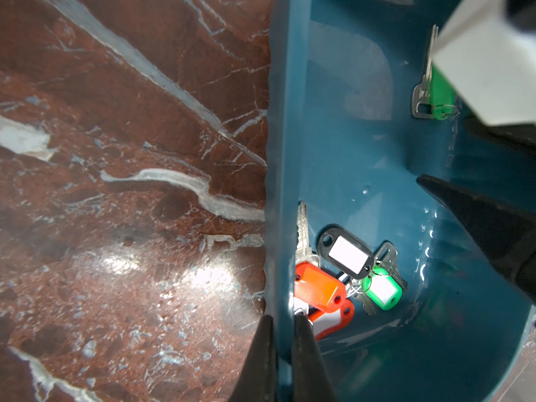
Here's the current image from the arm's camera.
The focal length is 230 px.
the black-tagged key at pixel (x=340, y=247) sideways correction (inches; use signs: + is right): 1.5
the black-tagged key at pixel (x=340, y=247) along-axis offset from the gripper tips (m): 0.057
